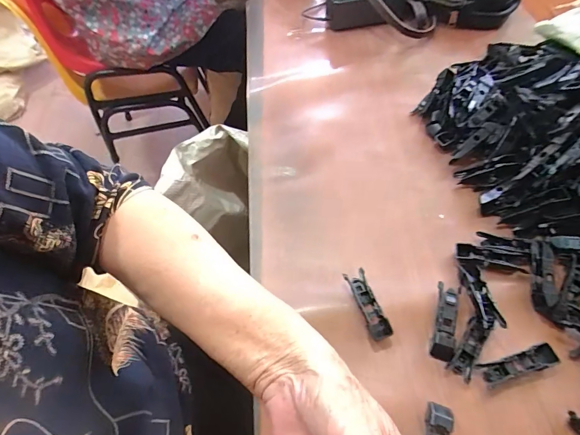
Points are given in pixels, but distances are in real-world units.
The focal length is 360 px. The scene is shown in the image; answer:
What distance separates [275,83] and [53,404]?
477 millimetres

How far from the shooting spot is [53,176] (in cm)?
24.4

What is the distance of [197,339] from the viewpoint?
0.253 m

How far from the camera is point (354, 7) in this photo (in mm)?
610

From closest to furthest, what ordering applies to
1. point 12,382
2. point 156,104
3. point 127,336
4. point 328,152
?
1. point 12,382
2. point 127,336
3. point 328,152
4. point 156,104

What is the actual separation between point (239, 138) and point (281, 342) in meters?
0.467

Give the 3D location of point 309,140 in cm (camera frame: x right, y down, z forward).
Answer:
(2.6, -10.3, 47.4)

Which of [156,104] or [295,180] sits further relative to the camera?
[156,104]

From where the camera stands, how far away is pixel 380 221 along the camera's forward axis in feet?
1.298

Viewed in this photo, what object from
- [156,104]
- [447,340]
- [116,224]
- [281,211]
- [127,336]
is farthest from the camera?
[156,104]

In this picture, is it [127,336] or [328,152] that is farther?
[328,152]

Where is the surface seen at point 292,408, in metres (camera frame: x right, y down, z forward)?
(0.001, 0.115, 0.215)

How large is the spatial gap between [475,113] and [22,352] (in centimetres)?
49.1

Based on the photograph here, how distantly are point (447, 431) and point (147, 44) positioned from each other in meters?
0.921

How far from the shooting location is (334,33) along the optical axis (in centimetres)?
62.5

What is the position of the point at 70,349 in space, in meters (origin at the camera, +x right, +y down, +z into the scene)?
(-0.157, 0.095, 0.255)

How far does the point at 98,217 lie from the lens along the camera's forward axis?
0.892 feet

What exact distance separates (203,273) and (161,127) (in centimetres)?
93.7

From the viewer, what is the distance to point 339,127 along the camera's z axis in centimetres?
48.9

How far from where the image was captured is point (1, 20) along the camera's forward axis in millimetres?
1435

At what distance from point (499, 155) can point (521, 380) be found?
0.241m

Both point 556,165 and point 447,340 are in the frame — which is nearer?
point 447,340

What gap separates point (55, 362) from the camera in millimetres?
237
